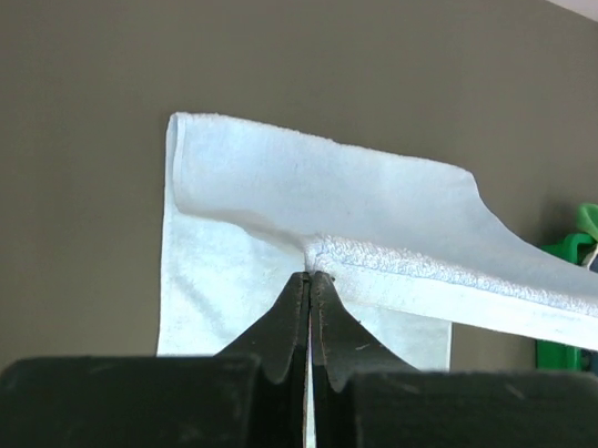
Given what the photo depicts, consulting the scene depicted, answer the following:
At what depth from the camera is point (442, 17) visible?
539 millimetres

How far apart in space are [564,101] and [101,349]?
691 millimetres

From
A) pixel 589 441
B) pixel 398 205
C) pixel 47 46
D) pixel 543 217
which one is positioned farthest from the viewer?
pixel 543 217

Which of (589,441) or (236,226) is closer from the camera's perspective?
(589,441)

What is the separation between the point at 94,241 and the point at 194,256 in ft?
0.264

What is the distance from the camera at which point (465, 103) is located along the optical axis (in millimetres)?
545

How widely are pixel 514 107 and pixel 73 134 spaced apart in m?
0.539

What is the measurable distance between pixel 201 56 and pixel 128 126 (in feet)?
0.316

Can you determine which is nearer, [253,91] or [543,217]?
[253,91]

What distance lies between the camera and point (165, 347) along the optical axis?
365 millimetres

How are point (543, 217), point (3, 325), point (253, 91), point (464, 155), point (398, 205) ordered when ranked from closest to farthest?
point (3, 325) → point (253, 91) → point (398, 205) → point (464, 155) → point (543, 217)

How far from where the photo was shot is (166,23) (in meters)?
0.389

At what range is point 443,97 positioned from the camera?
1.736ft

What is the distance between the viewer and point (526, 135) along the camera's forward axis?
0.594 metres

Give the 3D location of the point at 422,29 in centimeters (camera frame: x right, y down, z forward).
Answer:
(15.0, -23.6, 52.2)

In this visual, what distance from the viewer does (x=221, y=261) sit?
38.9 cm

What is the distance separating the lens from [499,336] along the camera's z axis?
0.539 meters

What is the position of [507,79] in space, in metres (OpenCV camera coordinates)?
(0.286, -0.198, 0.585)

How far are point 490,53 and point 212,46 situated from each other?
0.384 metres

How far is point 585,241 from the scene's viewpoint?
53.3 centimetres

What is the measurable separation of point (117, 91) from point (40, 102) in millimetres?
58

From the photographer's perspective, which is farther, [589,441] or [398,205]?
[398,205]

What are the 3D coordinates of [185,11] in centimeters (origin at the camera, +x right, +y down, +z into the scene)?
(-10.3, -19.4, 39.7)
